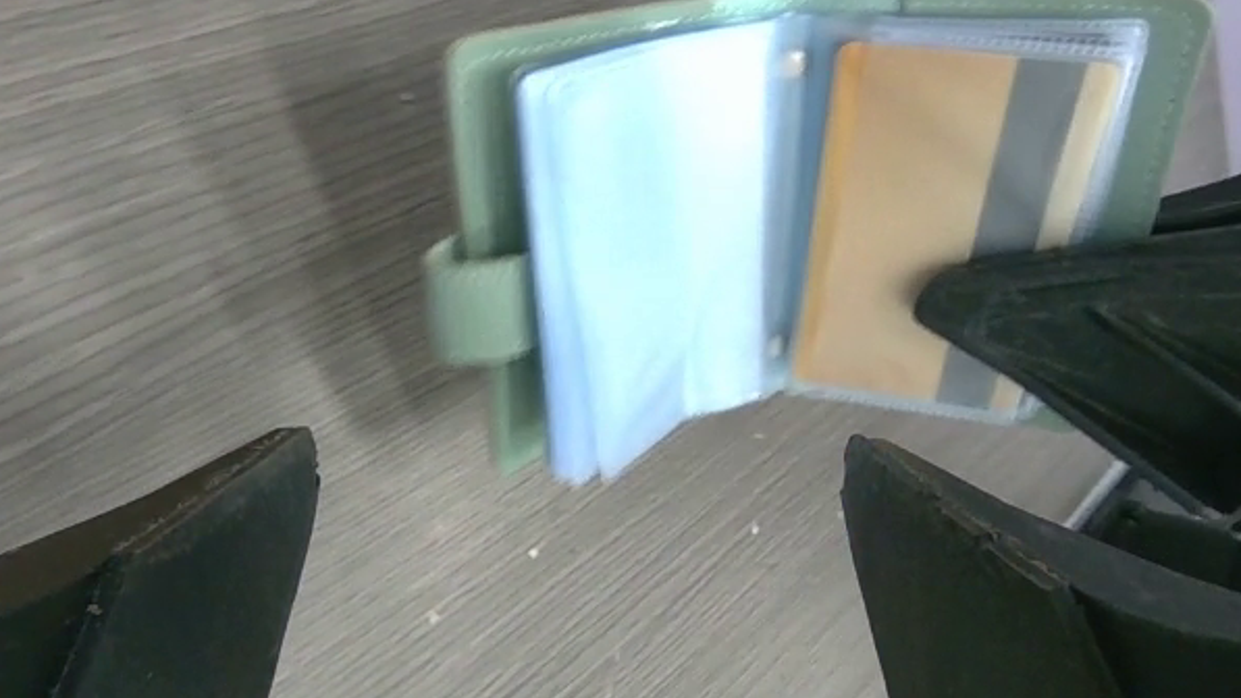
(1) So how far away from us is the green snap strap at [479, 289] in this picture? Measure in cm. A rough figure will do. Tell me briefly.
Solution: The green snap strap at [479, 289] lies at roughly 18 cm from the camera.
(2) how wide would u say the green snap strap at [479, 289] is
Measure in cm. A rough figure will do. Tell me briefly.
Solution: The real width of the green snap strap at [479, 289] is roughly 2 cm.
